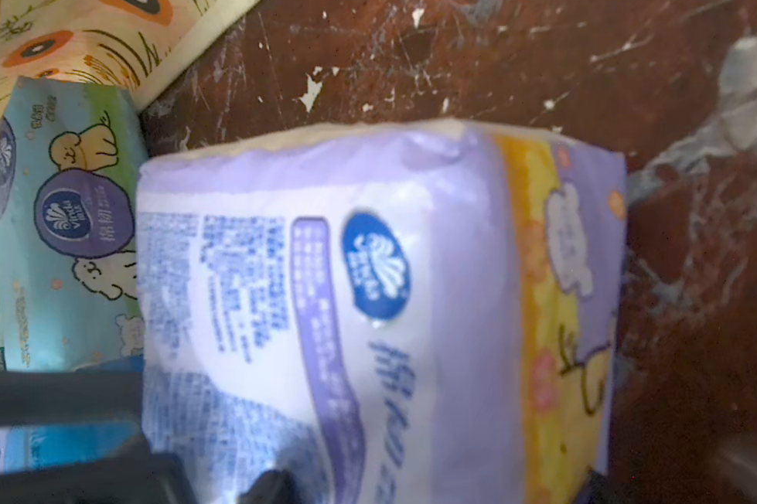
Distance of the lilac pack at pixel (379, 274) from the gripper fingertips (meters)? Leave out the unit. 0.050
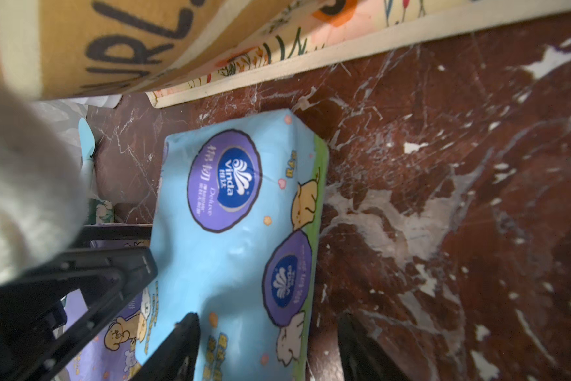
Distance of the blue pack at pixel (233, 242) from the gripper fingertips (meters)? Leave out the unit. 0.035
